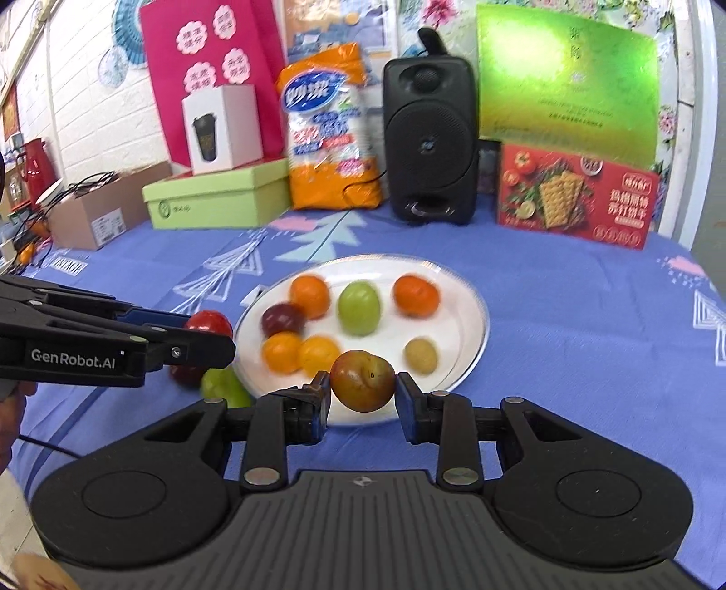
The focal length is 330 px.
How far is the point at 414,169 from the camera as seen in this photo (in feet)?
1.341

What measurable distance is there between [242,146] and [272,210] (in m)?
0.132

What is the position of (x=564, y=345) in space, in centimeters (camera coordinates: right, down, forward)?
(16.6, 4.2, 24.3)

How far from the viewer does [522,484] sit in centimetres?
5.1

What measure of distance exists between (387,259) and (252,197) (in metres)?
0.248

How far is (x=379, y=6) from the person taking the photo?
0.385 m

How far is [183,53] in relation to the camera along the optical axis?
0.457m

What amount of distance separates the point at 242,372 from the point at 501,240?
0.324 meters

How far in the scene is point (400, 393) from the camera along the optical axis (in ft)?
0.377

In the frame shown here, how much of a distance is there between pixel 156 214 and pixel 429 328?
21.63 inches

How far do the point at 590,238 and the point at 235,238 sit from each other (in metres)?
0.489

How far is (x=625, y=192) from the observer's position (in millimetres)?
322

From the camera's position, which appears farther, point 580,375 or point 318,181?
point 318,181

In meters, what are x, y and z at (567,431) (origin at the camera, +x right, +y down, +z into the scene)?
(0.050, 0.033, 0.067)

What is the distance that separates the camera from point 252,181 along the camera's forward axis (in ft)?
1.458

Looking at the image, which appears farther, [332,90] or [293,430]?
[332,90]

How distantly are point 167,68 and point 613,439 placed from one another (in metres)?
0.827

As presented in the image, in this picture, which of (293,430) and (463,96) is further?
(463,96)

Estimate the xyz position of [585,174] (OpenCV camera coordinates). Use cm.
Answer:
(27.4, -14.9, 33.5)

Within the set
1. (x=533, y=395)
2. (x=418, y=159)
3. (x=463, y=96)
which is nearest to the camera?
(x=533, y=395)

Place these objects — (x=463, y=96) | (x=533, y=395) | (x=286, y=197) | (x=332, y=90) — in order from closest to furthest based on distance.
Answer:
(x=533, y=395), (x=463, y=96), (x=332, y=90), (x=286, y=197)

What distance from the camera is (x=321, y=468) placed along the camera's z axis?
179 millimetres

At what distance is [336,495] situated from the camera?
0.169ft
